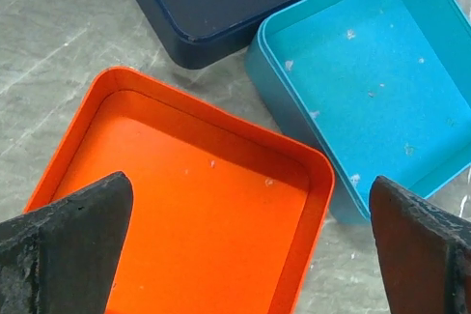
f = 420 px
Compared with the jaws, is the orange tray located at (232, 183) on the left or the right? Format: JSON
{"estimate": "left"}
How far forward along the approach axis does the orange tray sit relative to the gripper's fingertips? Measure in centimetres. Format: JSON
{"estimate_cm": 10.2}
